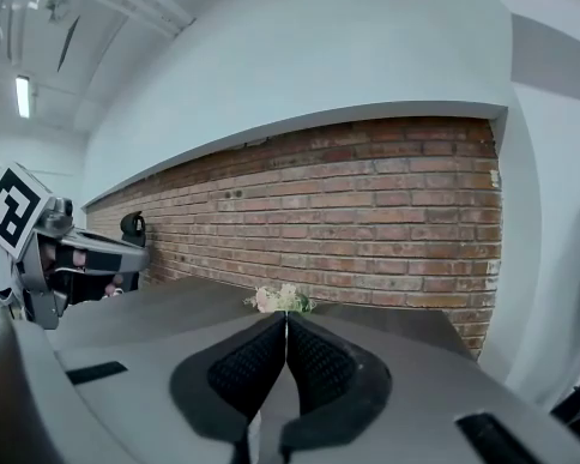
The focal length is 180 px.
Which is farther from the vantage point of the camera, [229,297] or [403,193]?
[229,297]

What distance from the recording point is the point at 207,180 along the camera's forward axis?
2.939 ft

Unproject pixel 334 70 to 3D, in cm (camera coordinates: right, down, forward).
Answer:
(15.2, -54.8, 47.5)

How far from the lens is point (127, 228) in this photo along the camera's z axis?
100.5 centimetres

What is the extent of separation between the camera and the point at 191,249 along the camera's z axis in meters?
0.97

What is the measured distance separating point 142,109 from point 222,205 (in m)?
1.24

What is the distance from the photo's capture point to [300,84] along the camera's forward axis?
0.53m

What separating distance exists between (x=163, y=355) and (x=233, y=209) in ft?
2.10

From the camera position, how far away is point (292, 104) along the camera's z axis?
1.783 feet

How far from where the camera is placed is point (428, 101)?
37.8 cm

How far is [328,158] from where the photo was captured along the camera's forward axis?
64.0 cm

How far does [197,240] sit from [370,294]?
89.2 cm

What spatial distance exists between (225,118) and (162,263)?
1045mm

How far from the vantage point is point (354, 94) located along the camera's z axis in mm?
461

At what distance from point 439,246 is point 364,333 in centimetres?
37.5

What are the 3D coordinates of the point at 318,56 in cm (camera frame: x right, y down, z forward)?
(10.2, -63.5, 49.1)

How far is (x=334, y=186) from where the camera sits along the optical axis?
63.7 cm

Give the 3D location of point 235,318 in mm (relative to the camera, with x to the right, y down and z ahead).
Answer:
(-172, 274, 535)

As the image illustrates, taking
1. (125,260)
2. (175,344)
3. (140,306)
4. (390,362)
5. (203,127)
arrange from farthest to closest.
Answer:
(203,127) → (140,306) → (175,344) → (390,362) → (125,260)

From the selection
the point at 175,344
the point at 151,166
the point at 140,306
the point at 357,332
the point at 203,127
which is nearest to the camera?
the point at 175,344

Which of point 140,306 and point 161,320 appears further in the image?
point 140,306

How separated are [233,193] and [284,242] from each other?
351 mm
